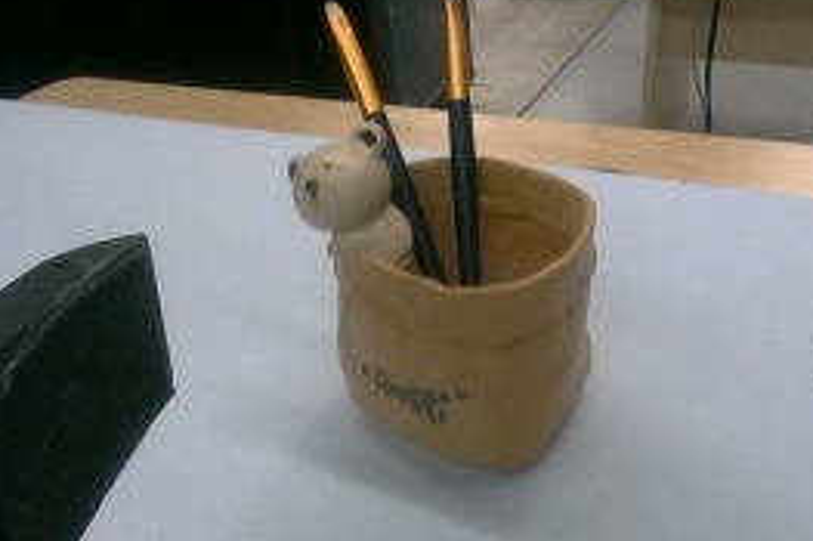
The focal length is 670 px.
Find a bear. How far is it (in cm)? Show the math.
Position in the image: (338, 174)
Endpoints: (301, 214), (388, 191)
Span in the image = sqrt((388 - 301)^2 + (214 - 191)^2) = 90 px
True span ≈ 2.4 cm
Distance = focal length * true span / span in the image = 670 * 2.4 / 90 = 17.9 cm
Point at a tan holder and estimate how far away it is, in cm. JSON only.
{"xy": [468, 360], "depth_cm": 18.5}
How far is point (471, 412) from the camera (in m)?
0.196
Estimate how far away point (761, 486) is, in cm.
20.2
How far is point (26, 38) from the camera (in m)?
1.258
